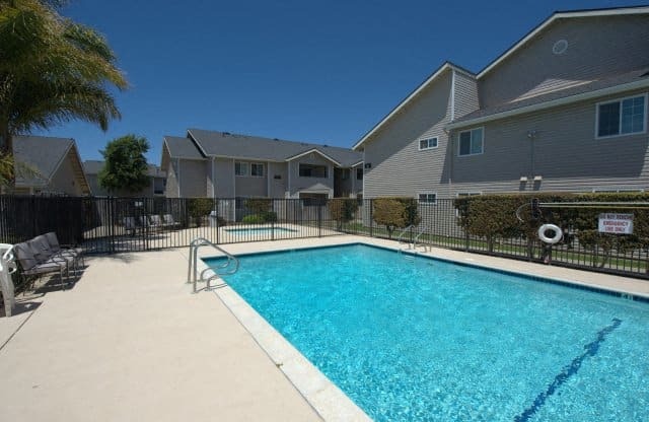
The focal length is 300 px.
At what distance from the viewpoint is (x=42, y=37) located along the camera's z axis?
7.02 meters

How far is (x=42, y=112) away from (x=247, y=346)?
34.8ft

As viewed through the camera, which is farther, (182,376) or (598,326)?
(598,326)

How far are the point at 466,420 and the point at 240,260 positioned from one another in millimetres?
8776

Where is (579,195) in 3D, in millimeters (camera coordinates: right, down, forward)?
(7340, -452, 8609)

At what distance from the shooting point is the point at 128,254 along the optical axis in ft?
34.3

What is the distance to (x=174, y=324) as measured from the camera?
452 centimetres

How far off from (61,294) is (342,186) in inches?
1001

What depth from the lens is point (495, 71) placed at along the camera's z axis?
52.0 ft

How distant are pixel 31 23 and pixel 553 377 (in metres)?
11.7

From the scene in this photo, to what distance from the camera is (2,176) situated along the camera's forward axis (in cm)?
789

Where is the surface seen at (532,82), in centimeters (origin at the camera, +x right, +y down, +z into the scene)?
(985, -606, 1414)

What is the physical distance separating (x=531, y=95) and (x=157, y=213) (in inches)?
858

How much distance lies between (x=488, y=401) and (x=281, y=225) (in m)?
18.8

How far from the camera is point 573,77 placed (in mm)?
12695

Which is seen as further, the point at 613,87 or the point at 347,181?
the point at 347,181

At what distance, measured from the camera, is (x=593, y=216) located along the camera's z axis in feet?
27.1

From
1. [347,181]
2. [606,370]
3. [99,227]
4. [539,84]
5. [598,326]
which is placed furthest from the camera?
[347,181]

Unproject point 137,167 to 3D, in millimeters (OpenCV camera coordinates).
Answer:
(-19545, -4502, 31250)

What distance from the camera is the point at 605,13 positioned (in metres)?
11.5

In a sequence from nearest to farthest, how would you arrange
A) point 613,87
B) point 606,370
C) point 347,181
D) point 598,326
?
1. point 606,370
2. point 598,326
3. point 613,87
4. point 347,181

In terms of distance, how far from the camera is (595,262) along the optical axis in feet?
28.0
